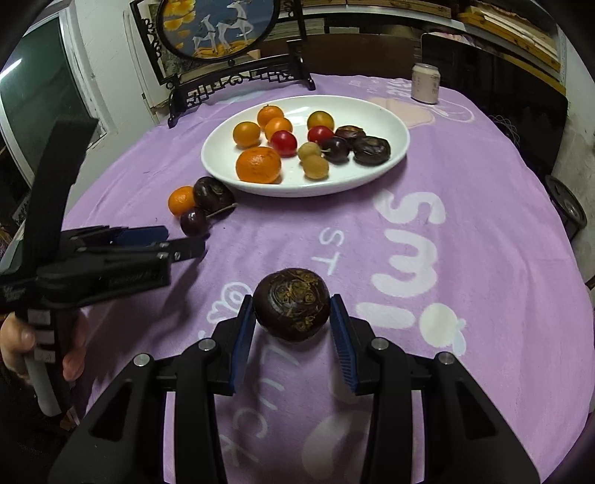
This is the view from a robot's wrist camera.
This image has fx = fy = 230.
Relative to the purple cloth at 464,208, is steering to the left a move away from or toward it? Away from.
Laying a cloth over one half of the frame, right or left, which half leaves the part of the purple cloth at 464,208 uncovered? Left.
